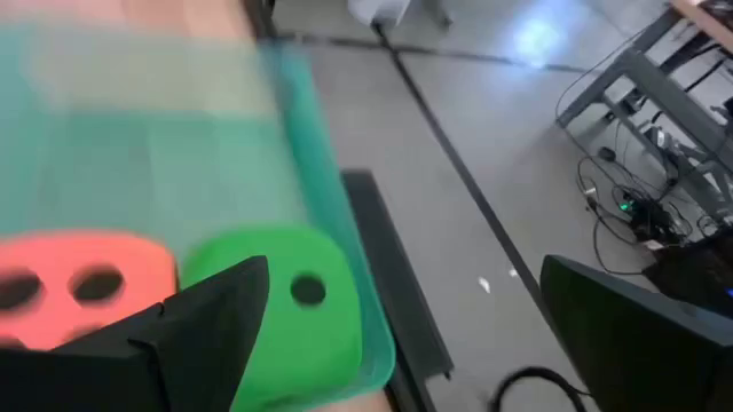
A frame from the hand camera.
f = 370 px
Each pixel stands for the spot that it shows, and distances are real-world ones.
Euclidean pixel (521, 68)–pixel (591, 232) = 145.0 cm
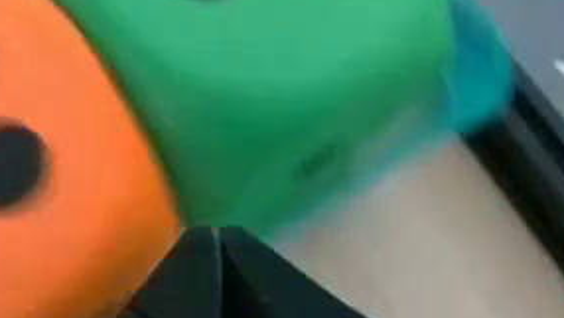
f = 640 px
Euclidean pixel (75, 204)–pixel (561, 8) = 137.5 cm
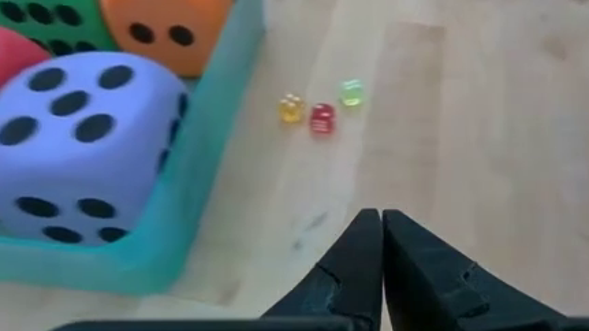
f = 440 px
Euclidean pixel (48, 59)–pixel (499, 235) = 25.9 cm
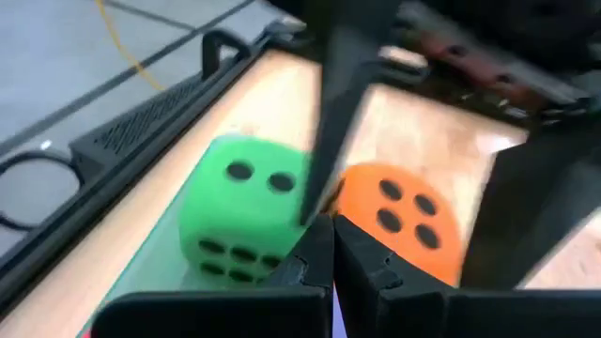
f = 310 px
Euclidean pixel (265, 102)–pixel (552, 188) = 33.3 cm
